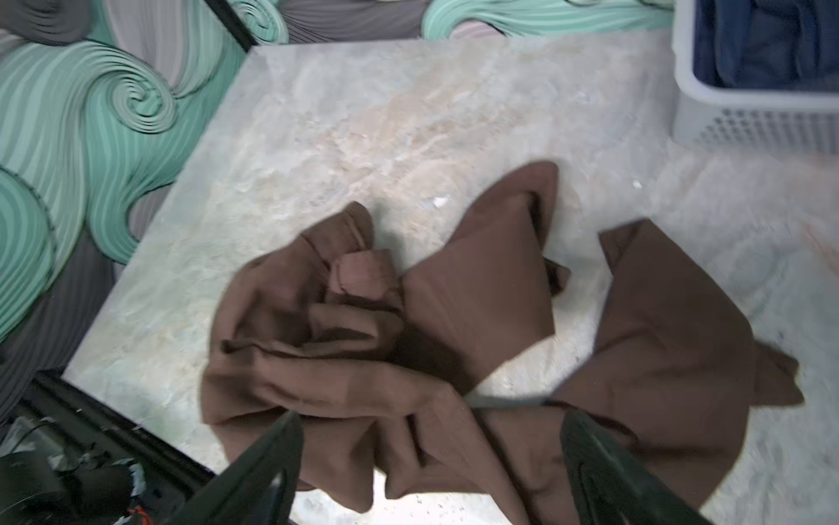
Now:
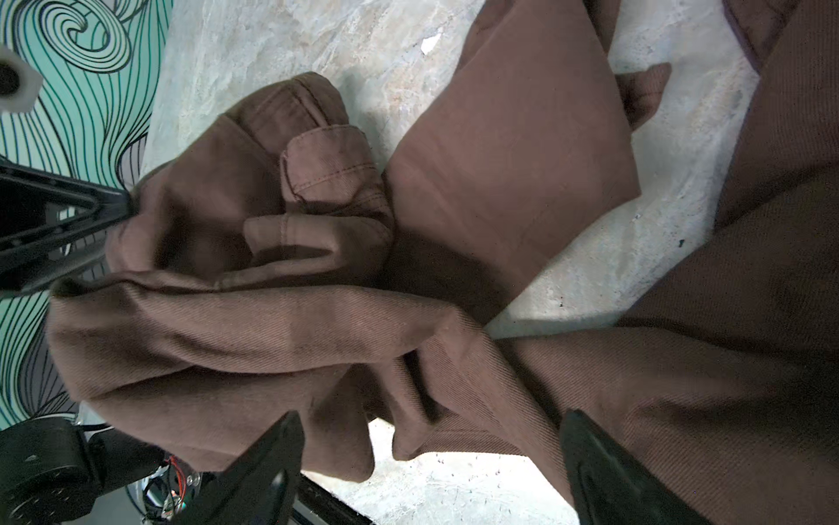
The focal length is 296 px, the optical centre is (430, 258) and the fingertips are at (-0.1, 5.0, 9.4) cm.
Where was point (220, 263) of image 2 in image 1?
[276, 332]
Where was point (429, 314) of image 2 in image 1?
[431, 387]
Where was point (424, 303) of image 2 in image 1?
[429, 379]
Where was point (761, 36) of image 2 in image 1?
[613, 258]
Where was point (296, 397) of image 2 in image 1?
[342, 436]
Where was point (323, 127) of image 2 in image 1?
[366, 248]
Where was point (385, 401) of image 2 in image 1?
[383, 451]
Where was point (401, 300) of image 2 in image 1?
[416, 375]
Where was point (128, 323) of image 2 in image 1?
[247, 373]
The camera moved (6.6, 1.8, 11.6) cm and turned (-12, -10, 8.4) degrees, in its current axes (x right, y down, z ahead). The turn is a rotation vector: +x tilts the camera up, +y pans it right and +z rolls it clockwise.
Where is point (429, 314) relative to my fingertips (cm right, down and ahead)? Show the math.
Same point in image 1: (431, 387)
Lens distortion: small
Corrected for the turn = (431, 387) rotated by (12, 10, -8.4) degrees = (495, 315)
Parallax in x = 495 - 429 = 66 px
Pixels from centre = 495 - 430 = 65 px
Depth = (focal length × move right - pixels from centre × move ahead) / parallax = (296 × 6.6 - 65 × 11.6) / 66 = (1953.6 - 754) / 66 = 1199.6 / 66 = 18.2 cm
Right of the camera ≈ -0.1 cm
Down from the camera ≈ 3.2 cm
Offset = (right, down, depth) - fingertips = (-0.1, 3.2, 18.2) - (-0.1, 5.0, 9.4) = (0.0, -1.8, 8.8) cm
If I closed now, would that point be between the fingertips? no
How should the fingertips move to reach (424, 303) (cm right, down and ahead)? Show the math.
Same point in image 1: (429, 379)
Lens distortion: small
Corrected for the turn = (429, 379) rotated by (12, 10, -8.4) degrees = (492, 308)
Parallax in x = 492 - 424 = 68 px
Pixels from centre = 492 - 430 = 62 px
Depth = (focal length × move right - pixels from centre × move ahead) / parallax = (296 × 6.6 - 62 × 11.6) / 68 = (1953.6 - 719.2) / 68 = 1234.4 / 68 = 18.2 cm
Right of the camera ≈ -0.4 cm
Down from the camera ≈ 2.6 cm
Offset = (right, down, depth) - fingertips = (-0.4, 2.6, 18.2) - (-0.1, 5.0, 9.4) = (-0.3, -2.4, 8.8) cm
If I closed now, would that point be between the fingertips? no
